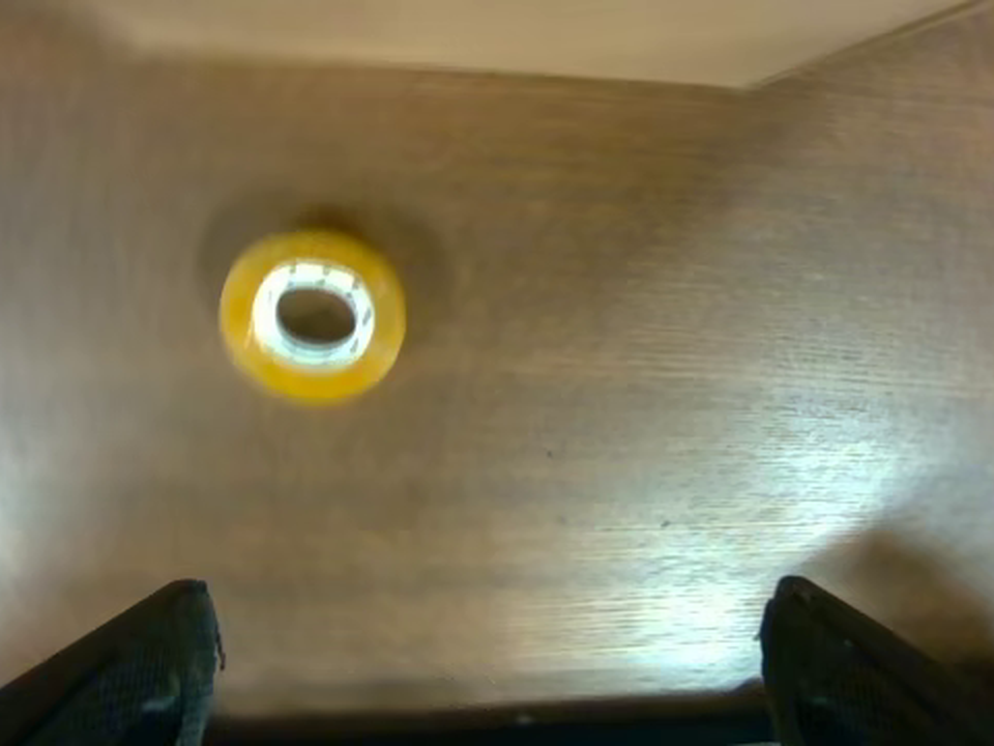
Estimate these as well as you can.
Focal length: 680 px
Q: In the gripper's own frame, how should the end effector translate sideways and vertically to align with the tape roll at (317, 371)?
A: It's 57 millimeters to the left and 22 millimeters down.
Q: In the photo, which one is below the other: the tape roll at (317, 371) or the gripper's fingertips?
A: The gripper's fingertips appear below the tape roll at (317, 371) in the photo.
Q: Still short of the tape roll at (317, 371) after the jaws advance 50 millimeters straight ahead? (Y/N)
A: Y
